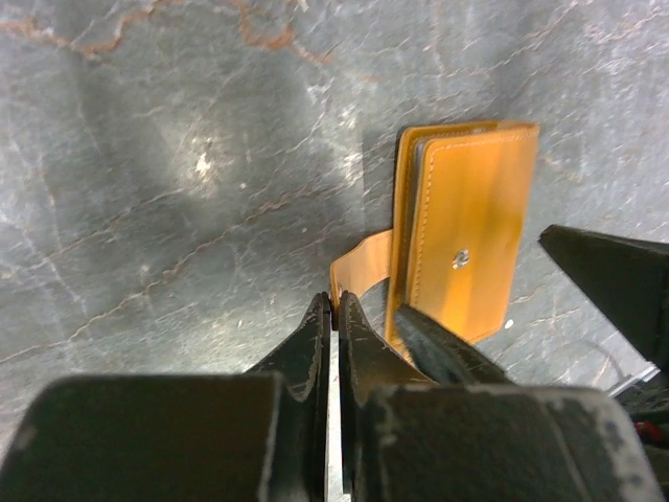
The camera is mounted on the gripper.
**which one closer to camera, pixel 222,97 or pixel 248,338?**
Pixel 222,97

**How far from the camera would you say pixel 87,53 is? Use m.**
0.099 metres

**Report the point-to-point distance between pixel 222,97 and pixel 6,325. Use m.**
0.086 metres

**Is pixel 6,325 more than 0.08 metres from where the picture was taken? Write 1 for yes and 0 for no.**
1

**how far away is pixel 484,19 from the camera in this shot
Use m.**
0.164 metres

**Find the distance between pixel 484,19 and pixel 285,112. Use m.**
0.096 metres

**From the camera, how far is pixel 297,89? Use m.**
0.131 metres

